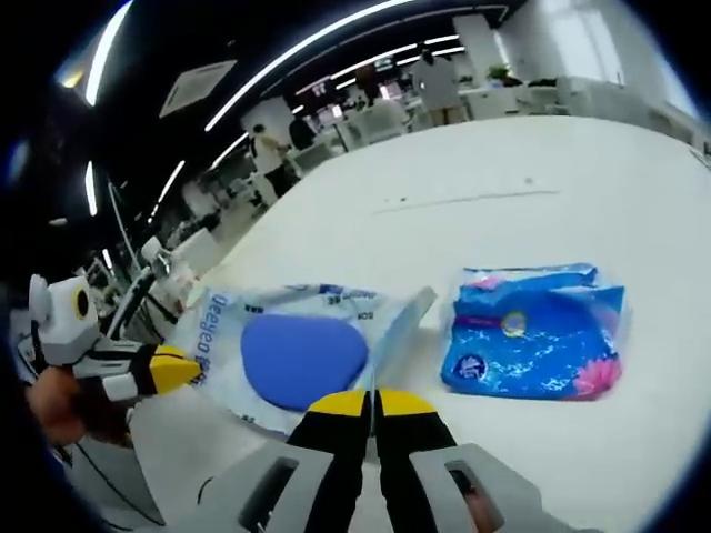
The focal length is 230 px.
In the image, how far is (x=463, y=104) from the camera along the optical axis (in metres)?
2.00

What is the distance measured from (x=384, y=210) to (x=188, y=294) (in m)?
0.32

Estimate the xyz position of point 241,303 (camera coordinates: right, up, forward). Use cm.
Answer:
(-11.2, -2.3, 19.2)

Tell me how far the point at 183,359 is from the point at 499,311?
0.838 feet

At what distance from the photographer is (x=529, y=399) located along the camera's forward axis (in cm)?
10.7

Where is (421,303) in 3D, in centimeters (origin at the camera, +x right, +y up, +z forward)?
(3.7, -1.7, 15.4)

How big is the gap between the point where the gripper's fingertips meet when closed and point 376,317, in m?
0.04

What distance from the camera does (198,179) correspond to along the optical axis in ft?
13.07

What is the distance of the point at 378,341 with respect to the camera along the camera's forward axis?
0.15 meters

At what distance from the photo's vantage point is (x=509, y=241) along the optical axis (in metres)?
0.21

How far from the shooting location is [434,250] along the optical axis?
0.24 metres

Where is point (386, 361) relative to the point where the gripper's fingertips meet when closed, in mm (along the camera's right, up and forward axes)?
(1, 2, 16)

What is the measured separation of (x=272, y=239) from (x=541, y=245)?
494 mm

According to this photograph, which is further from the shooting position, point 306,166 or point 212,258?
point 306,166

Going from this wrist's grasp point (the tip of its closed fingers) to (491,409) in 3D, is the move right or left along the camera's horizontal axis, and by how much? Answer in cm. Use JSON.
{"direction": "right", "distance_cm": 6.7}

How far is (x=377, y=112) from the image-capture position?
2.05 metres

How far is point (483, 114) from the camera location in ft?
6.64

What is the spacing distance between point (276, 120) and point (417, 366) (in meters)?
5.42

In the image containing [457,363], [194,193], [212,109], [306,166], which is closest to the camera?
[457,363]

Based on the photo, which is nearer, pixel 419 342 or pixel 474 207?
pixel 419 342

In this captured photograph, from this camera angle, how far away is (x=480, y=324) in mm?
147

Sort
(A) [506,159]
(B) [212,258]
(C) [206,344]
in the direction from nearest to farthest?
(C) [206,344] < (A) [506,159] < (B) [212,258]

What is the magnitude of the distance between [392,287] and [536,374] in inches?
6.08

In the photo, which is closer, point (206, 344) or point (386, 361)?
point (386, 361)

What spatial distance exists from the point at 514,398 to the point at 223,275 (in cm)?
57.5

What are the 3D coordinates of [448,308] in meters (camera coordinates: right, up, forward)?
(0.068, -0.025, 0.187)

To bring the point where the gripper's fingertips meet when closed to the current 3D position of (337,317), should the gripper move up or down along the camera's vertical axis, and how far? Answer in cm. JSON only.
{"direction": "up", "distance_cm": 2.4}
